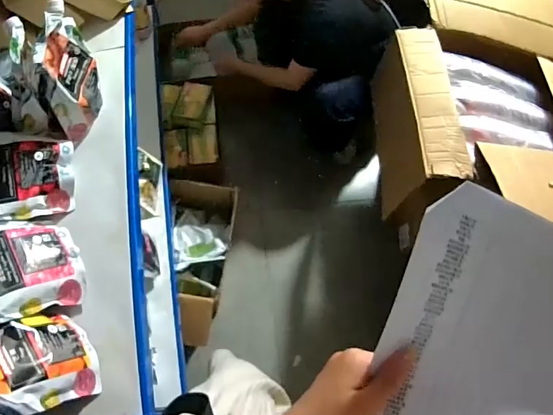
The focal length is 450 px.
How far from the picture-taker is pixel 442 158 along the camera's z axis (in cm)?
88.0

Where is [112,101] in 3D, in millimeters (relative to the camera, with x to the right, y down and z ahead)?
(-291, -202, 770)

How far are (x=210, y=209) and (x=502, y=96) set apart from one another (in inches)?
35.58

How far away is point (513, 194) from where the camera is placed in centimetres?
77.1

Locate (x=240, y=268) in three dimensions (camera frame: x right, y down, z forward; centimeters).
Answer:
(-11.1, 19.1, 139.8)

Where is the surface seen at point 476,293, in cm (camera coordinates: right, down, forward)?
(14.9, 5.7, 30.5)

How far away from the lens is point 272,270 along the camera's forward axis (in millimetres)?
1400

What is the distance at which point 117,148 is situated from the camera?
72.8 cm

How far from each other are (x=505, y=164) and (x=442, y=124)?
168mm

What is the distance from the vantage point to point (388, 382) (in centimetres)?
30.2

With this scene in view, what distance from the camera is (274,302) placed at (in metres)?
1.35

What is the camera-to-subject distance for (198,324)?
3.718ft

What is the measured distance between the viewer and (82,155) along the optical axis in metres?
0.72

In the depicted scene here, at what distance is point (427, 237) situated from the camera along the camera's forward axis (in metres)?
0.29

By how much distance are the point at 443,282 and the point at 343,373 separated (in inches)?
3.80
